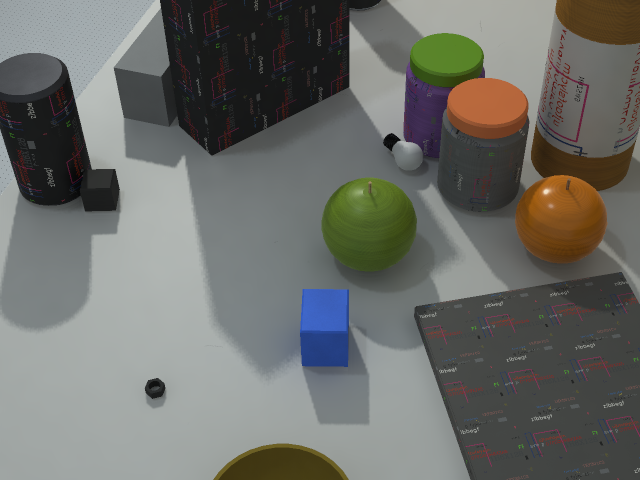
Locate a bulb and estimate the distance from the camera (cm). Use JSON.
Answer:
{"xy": [404, 152], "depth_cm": 89.8}

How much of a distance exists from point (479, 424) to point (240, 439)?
169 millimetres

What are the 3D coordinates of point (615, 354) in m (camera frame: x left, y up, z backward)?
(-0.220, -0.085, -0.749)

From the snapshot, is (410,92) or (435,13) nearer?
(410,92)

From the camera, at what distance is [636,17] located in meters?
0.763

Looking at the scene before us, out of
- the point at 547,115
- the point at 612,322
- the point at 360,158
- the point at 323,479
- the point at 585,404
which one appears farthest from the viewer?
the point at 360,158

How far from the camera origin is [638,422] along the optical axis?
707 millimetres

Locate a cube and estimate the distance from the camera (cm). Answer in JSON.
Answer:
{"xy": [99, 190], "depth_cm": 86.7}

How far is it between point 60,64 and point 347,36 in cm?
27.6

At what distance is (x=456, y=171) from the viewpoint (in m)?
0.847

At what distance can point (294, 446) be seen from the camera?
669 mm

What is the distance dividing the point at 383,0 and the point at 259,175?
12.27 inches

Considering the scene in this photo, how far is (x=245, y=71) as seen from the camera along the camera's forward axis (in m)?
0.900

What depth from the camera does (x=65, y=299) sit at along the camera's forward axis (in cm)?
81.5

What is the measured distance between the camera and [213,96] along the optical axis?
892 mm

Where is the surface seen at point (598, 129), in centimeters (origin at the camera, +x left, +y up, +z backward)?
(-23.2, 9.2, -84.0)

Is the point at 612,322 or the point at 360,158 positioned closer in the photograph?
the point at 612,322

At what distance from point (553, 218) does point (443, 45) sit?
197 millimetres

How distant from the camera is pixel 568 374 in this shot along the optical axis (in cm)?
73.7
